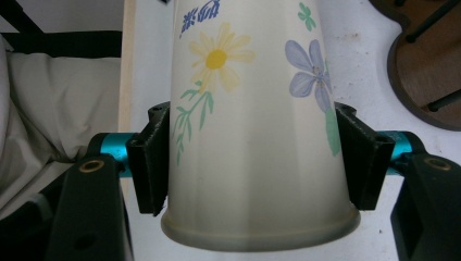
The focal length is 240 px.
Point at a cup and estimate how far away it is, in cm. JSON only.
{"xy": [256, 135], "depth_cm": 6.6}
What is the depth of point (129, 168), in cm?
7.6
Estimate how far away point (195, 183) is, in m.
0.07
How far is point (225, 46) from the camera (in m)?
0.07
